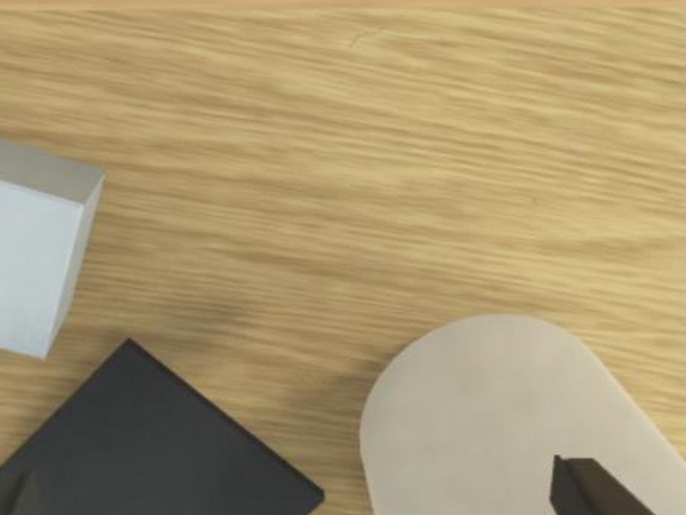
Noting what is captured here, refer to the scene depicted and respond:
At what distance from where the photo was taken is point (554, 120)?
7.76 inches

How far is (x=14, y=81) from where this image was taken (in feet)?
0.59

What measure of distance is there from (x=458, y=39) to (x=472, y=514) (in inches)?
4.10

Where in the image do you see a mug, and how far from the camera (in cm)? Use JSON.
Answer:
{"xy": [490, 472], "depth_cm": 15.9}

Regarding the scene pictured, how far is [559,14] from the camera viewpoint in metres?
0.19

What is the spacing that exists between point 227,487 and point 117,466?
1.19 inches

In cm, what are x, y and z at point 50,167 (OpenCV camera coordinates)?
(-6.5, -2.0, 17.7)

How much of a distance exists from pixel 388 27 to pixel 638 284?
0.312 feet

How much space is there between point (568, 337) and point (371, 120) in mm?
77

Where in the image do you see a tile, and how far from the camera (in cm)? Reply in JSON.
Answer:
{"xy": [152, 491], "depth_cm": 21.8}

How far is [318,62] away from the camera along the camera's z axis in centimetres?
18.6

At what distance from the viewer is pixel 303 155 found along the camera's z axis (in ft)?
0.63

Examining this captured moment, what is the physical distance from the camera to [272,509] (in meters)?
0.23

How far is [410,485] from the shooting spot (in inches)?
6.89

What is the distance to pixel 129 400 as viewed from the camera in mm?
207

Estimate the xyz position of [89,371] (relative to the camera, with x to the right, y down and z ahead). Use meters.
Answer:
(-0.066, 0.030, 0.208)

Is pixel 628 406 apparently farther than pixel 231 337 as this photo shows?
No
